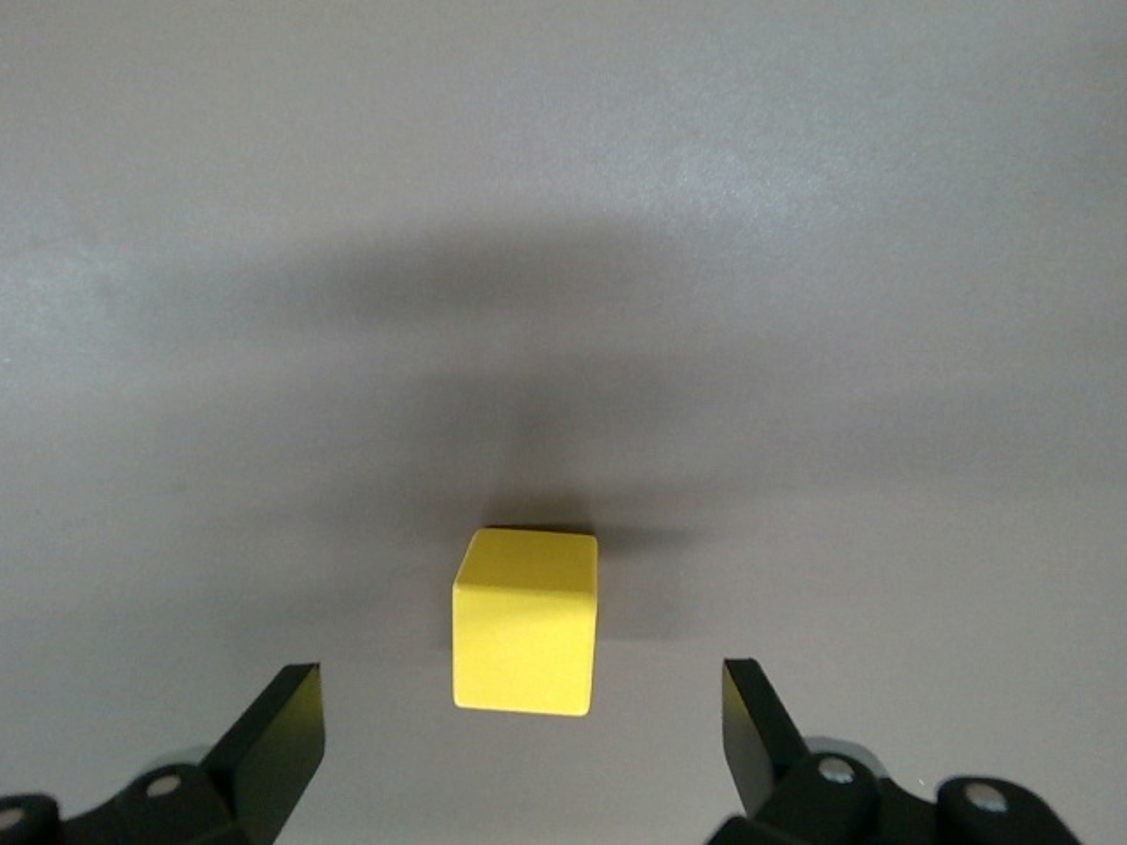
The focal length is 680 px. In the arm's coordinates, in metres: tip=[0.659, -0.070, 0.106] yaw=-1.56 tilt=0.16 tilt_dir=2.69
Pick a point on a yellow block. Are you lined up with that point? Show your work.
Yellow block: at (525, 585)
Spot straight below the gripper: (557, 504)
Gap right in the picture ≈ -0.007 m
Gap up in the picture ≈ -0.013 m
Picture right, in the arm's axes = (cos(yaw), sin(yaw)) = (cos(-1.56), sin(-1.56)) = (0.011, -1.000)
Picture up, in the arm's axes = (-sin(yaw), cos(yaw)) = (1.000, 0.011)
Move = gap right * picture right + gap up * picture up = -0.007 * (0.011, -1.000) + (-0.013) * (1.000, 0.011) = (-0.013, 0.007) m
Goal = tip + move = (0.659, -0.070) + (-0.013, 0.007) = (0.646, -0.063) m
Distance to move = sqrt((-0.013)^2 + 0.007^2) = 0.015 m
Lined up (within 0.02 m)? 0.015 < 0.02, so yes
